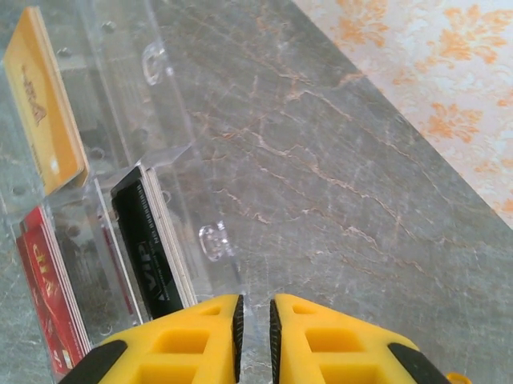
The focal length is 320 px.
Under 9cm from my fingertips to the red card at 44,296? True or false?
=> False
Robot self-check: advance 6.6cm in gripper direction; still short of the yellow card at 44,104? True or false?
=> True
Depth of the black credit card at 148,248 from the viewer in centimeters? Round it.
=> Roughly 15cm
If the gripper were to line up with the yellow card at 44,104, would it shift left or right?
=> Left
How far does the black credit card at 148,248 sit to either side of the jaws in centimeters? Round it.
=> 5cm to the left
How far is the yellow card at 44,104 from the tool's pointing line, up or down, in the wrist camera image in centimeters? Round it.
=> 4cm up
